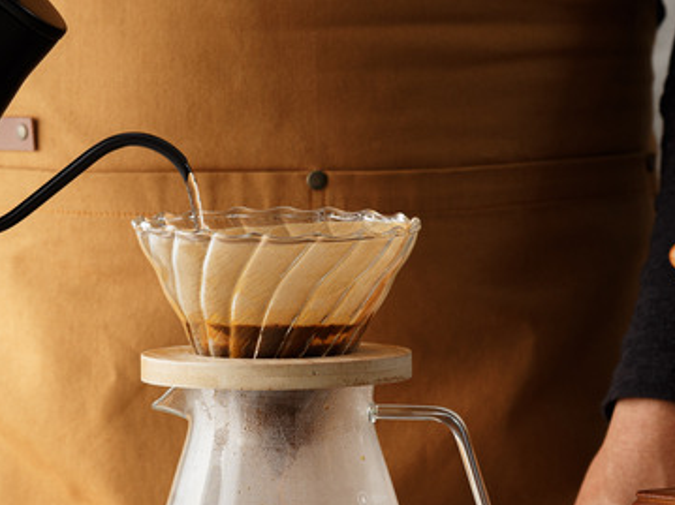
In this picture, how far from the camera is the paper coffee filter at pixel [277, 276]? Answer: 93.0 centimeters.
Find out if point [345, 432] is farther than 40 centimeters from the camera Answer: Yep.
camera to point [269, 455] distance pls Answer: 95.0 centimeters.
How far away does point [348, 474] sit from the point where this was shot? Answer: 95.9 centimeters.
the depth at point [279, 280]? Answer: 93.1 centimeters.
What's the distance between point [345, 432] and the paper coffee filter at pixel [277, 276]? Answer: 7.7 centimeters.
